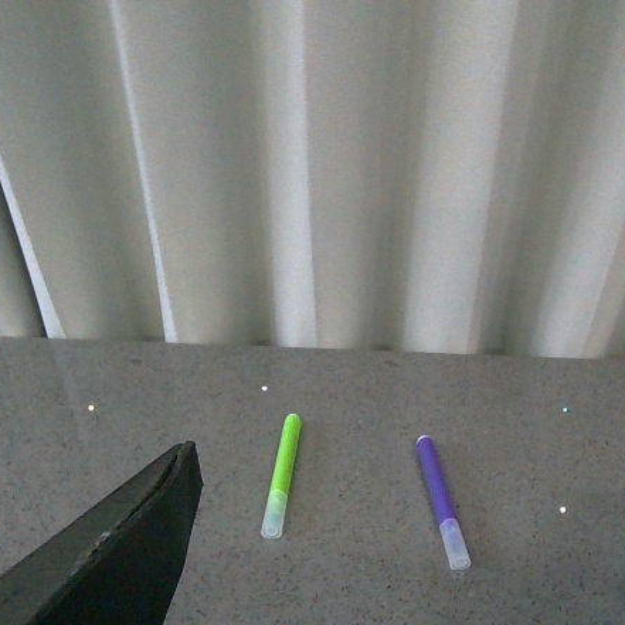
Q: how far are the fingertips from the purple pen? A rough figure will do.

0.37 meters.

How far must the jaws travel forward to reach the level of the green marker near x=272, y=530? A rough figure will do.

0.23 meters.

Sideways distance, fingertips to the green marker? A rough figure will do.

Left 0.08 meters.

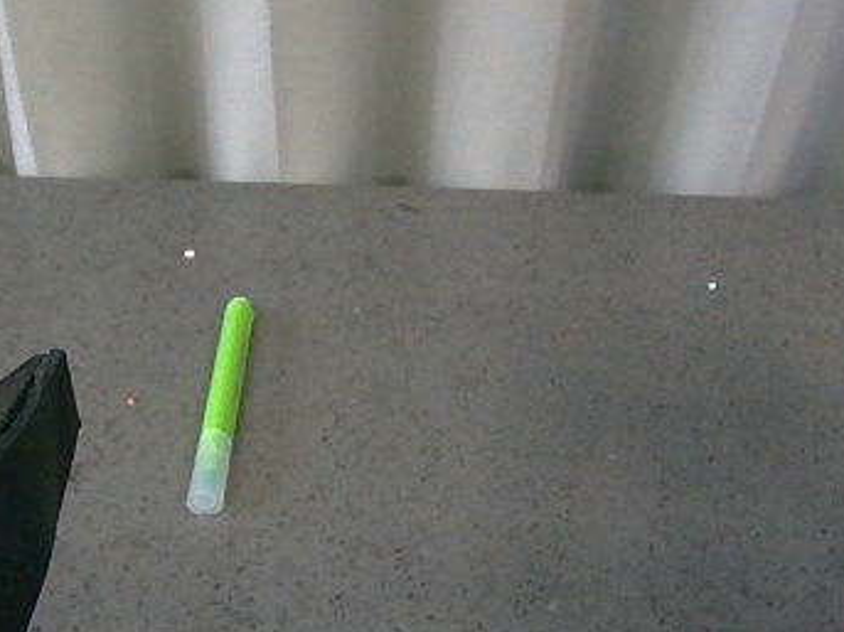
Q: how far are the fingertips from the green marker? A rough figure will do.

0.36 meters.

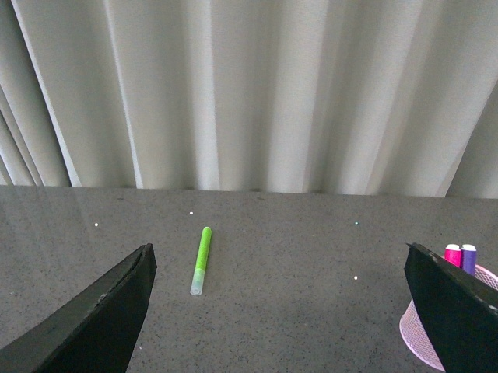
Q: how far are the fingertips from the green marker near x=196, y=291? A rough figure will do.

0.36 meters.

